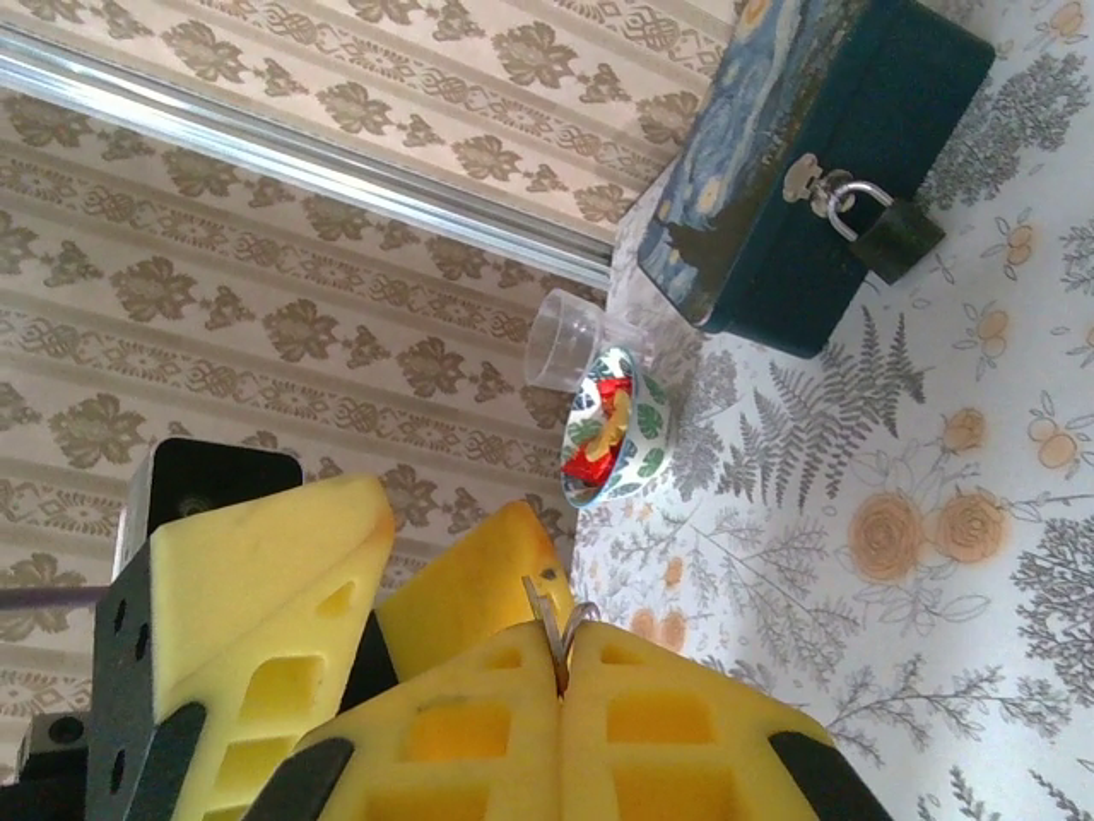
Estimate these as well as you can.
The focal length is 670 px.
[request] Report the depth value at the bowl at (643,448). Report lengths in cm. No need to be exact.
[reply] Its depth is about 45 centimeters.
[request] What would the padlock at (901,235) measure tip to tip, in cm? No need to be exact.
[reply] close to 5 centimeters
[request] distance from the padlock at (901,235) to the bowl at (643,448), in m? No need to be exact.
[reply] Approximately 0.21 meters.
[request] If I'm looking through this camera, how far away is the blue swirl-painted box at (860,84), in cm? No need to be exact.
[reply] The blue swirl-painted box at (860,84) sits about 30 centimeters away.
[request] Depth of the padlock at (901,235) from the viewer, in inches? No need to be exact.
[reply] I'd estimate 12 inches.
